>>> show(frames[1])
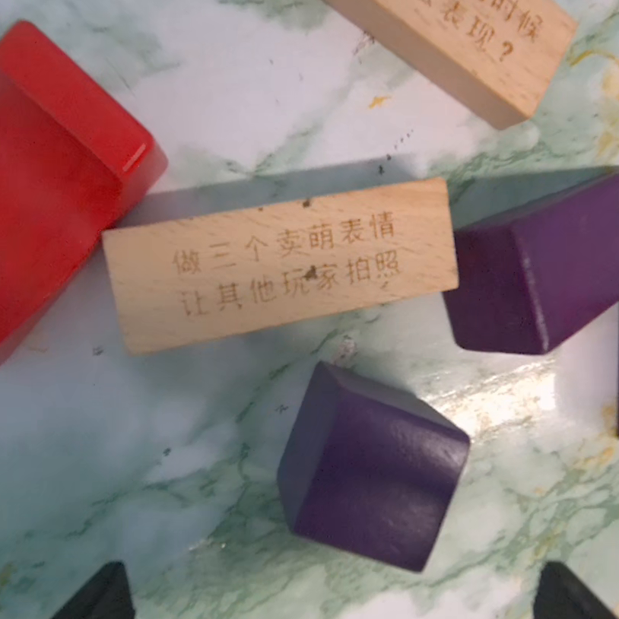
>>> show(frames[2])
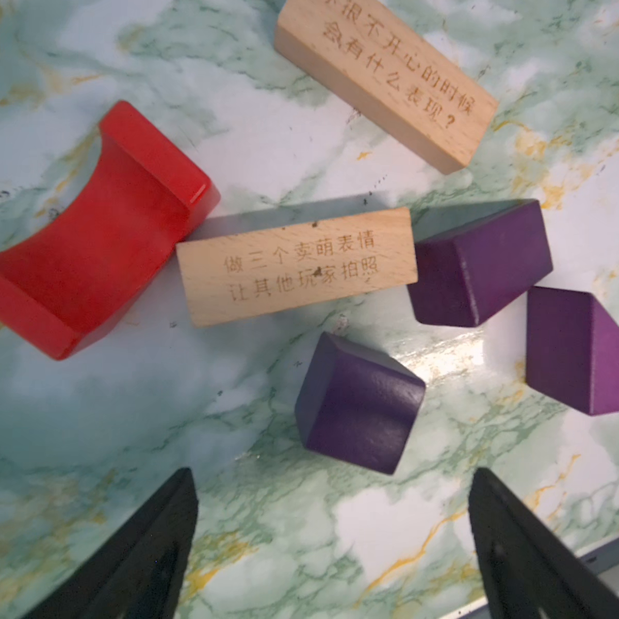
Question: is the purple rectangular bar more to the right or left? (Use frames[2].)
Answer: right

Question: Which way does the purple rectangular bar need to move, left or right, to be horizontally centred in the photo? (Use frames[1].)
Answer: left

